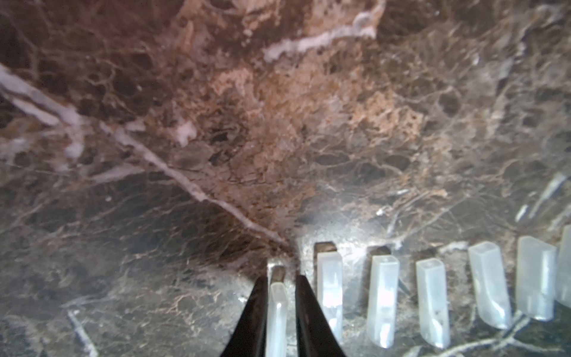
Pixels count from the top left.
Which sits closer to the camera, pixel [289, 344] or pixel [98, 72], in this frame?
pixel [98, 72]
Which sits closer to the camera, pixel [458, 171] or pixel [422, 346], in this frame?
pixel [458, 171]
Which sits closer to the camera, pixel [176, 301] or pixel [142, 39], in this frame?
pixel [142, 39]
Find the real distance, not the image one, between pixel [422, 346] and pixel [364, 97]. Answer in mm. Digits only.
140
Give the depth of pixel [364, 97] relative to the camera. Answer in mm. Digits only.
80
I'd like to know the distance between pixel [458, 171] and pixel [289, 344]. Answer in mm. Digits only.
119
Estimate the true distance between pixel [98, 72] and pixel [176, 301]. Answer in mm. Digits only.
98
